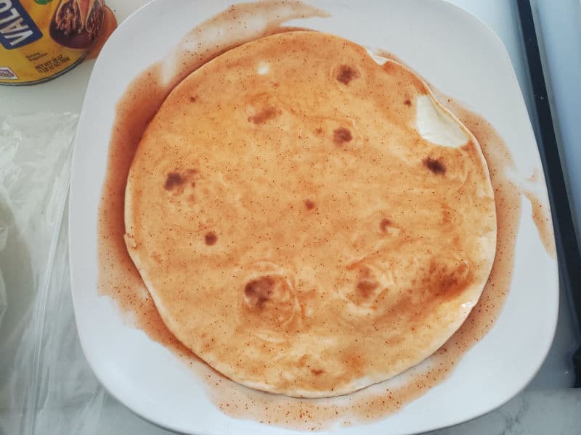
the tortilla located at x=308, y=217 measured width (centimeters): 20.0
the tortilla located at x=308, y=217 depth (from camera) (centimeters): 40.2
